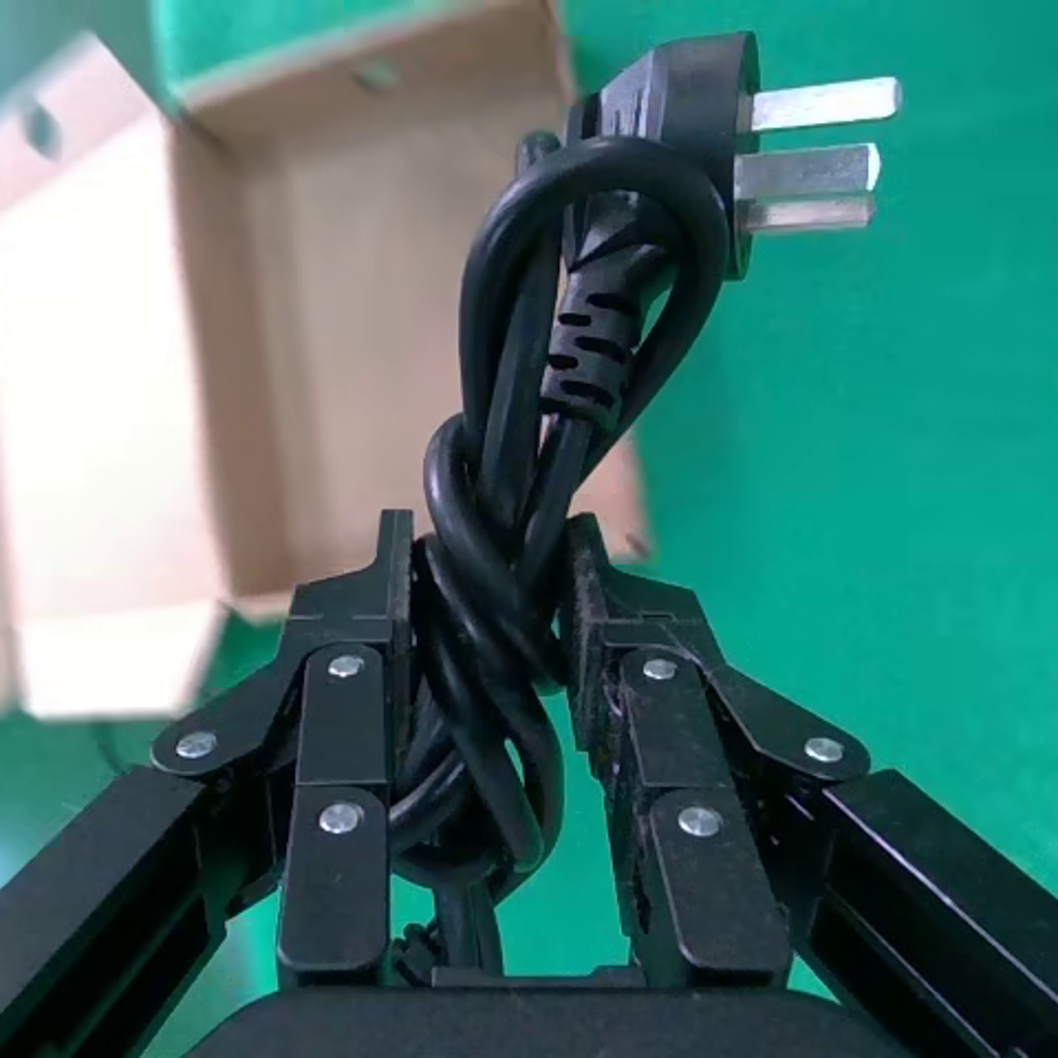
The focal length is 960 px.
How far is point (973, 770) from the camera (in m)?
0.389
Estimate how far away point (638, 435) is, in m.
0.429
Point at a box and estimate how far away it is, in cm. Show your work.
Pixel: (181, 270)
Edge pixels: (222, 70), (270, 615)
Size in pixels = sqrt((270 - 222)^2 + (615 - 70)^2) = 547 px
Physical size: about 25.7 cm
Depth = focal length * physical size / size in pixels = 960 * 25.7 / 547 = 45.1 cm
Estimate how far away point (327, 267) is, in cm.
48.0
